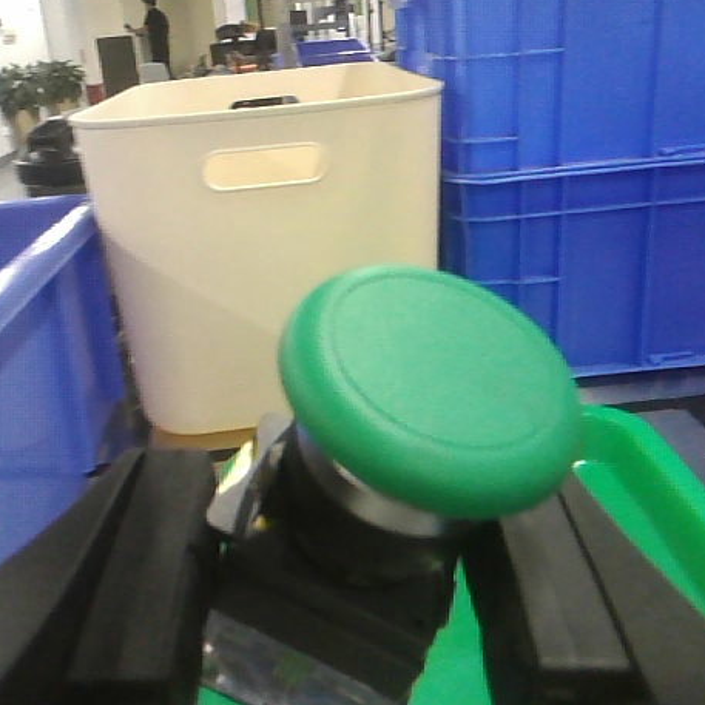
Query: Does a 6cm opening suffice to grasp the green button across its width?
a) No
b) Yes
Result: b
